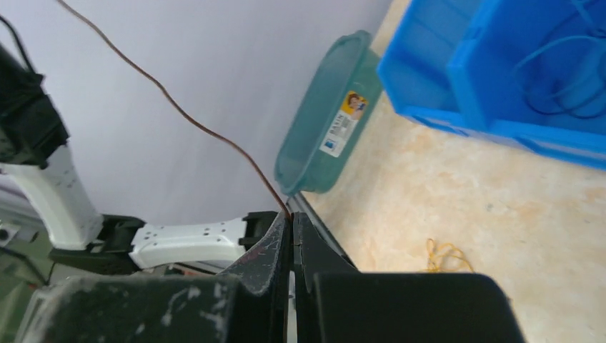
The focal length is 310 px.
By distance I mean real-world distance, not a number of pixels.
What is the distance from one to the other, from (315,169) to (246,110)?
10.96 inches

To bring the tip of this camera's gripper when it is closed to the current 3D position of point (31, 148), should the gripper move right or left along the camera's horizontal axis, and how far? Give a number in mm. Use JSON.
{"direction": "left", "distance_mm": 323}

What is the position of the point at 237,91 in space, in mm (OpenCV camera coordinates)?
(-161, -200, 757)

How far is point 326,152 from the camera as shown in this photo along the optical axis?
59.9 cm

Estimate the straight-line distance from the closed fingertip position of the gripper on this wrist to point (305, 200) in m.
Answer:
0.61

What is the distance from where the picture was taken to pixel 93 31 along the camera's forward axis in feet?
2.15

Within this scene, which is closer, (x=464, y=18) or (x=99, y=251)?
(x=464, y=18)

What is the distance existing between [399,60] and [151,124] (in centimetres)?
59.0

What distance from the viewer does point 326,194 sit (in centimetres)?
66.9

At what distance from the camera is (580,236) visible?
0.767ft

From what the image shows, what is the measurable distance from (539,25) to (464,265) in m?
0.23

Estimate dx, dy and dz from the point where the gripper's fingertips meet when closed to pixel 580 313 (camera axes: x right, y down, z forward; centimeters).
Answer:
(20.1, 7.9, 6.9)

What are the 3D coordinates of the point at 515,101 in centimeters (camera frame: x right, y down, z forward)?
(19.1, -6.5, 27.5)

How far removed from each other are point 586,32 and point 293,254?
13.46 inches

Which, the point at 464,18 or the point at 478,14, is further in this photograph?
the point at 464,18

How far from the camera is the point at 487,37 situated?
0.25 metres

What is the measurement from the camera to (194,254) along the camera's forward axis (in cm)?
51.8

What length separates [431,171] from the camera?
405 millimetres

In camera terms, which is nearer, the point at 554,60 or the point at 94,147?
the point at 554,60

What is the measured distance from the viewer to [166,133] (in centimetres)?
74.3

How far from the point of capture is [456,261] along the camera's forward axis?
1.057 feet

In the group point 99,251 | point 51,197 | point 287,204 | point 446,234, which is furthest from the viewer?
point 287,204

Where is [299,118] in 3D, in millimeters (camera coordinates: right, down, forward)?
(-9, -140, 795)

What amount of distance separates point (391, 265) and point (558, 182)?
21.1 cm

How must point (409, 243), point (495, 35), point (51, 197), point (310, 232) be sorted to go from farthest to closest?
point (51, 197) → point (409, 243) → point (495, 35) → point (310, 232)

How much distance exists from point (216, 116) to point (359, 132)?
36.1 cm

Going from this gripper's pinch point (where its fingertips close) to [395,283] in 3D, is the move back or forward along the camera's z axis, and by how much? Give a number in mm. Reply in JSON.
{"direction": "back", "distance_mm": 116}
